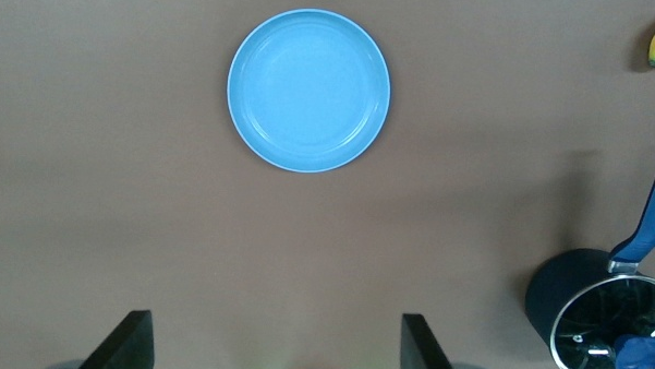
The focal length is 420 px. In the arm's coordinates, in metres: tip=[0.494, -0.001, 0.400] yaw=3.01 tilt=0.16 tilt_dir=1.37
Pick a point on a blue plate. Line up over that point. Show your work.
Blue plate: at (310, 88)
Spot straight below the gripper: (300, 131)
Error right in the image ≈ 0.013 m
Error up in the image ≈ 0.054 m
Image right, in the arm's axes = (cos(yaw), sin(yaw)) = (cos(3.01), sin(3.01)) = (-0.991, 0.131)
Image up, in the arm's axes = (-sin(yaw), cos(yaw)) = (-0.131, -0.991)
Move = error right * image right + error up * image up = 0.013 * (-0.991, 0.131) + 0.054 * (-0.131, -0.991) = (-0.020, -0.052) m
New position = tip + move = (0.494, -0.001) + (-0.020, -0.052) = (0.474, -0.053) m
Length of the move = sqrt((-0.020)^2 + (-0.052)^2) = 0.056 m
Lined up before moving (within 0.02 m)? 0.056 >= 0.02, so no
